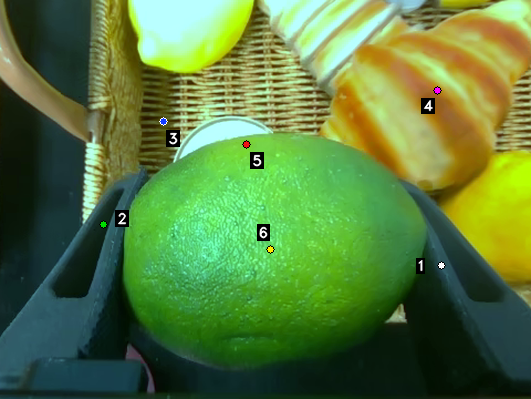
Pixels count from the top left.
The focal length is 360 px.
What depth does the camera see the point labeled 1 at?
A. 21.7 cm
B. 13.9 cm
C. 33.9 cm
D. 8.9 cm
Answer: D. 8.9 cm
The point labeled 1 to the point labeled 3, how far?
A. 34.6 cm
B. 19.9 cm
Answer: B. 19.9 cm
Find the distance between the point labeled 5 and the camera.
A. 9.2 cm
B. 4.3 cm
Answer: A. 9.2 cm
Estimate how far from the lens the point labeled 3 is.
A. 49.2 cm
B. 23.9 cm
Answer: B. 23.9 cm
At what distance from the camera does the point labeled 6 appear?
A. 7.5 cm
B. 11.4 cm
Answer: A. 7.5 cm
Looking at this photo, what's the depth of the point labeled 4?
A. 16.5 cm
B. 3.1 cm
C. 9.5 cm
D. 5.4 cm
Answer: A. 16.5 cm
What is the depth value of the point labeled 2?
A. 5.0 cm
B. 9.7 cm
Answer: B. 9.7 cm
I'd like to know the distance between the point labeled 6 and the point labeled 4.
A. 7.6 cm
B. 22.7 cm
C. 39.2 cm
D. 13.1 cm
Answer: D. 13.1 cm
